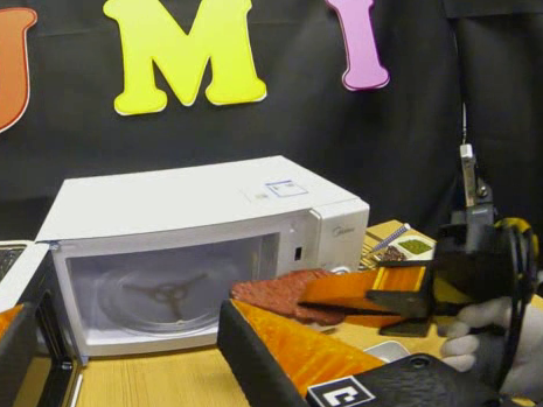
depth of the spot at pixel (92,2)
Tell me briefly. The spot at pixel (92,2) appears at a camera distance of 22.8 in.
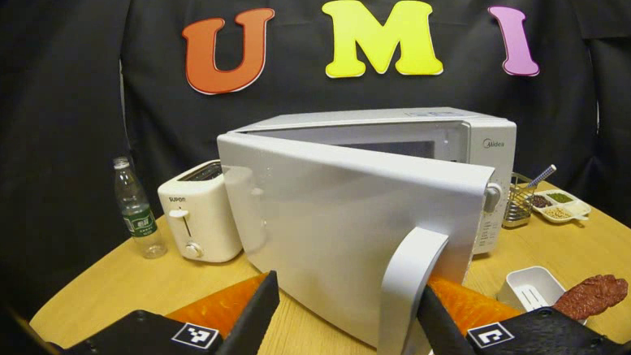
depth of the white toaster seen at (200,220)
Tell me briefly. The white toaster seen at (200,220) appears at a camera distance of 15.0 in.
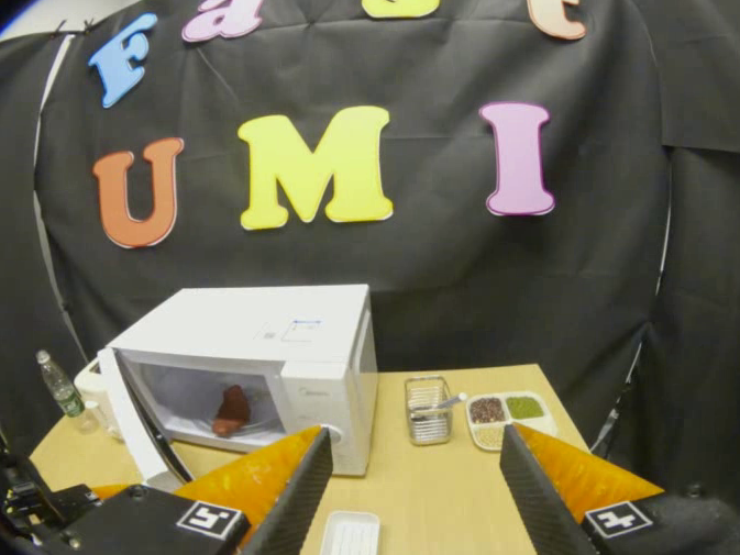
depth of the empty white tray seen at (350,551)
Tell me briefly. The empty white tray seen at (350,551) appears at a camera distance of 12.7 in.
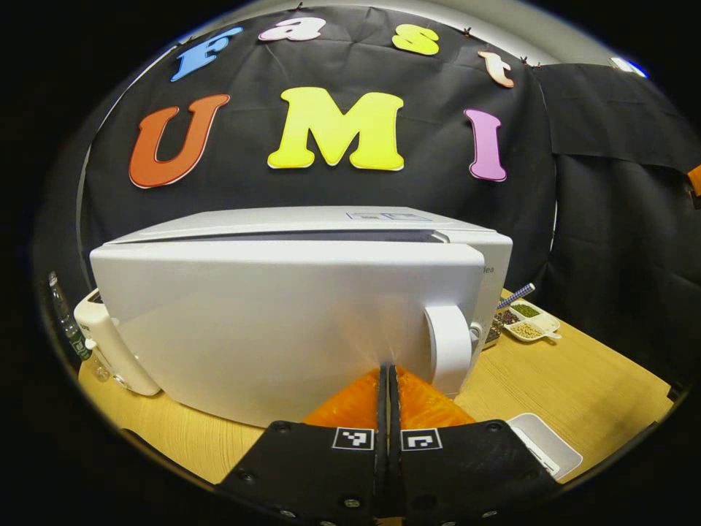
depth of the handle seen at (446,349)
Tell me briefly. The handle seen at (446,349) appears at a camera distance of 4.3 in.
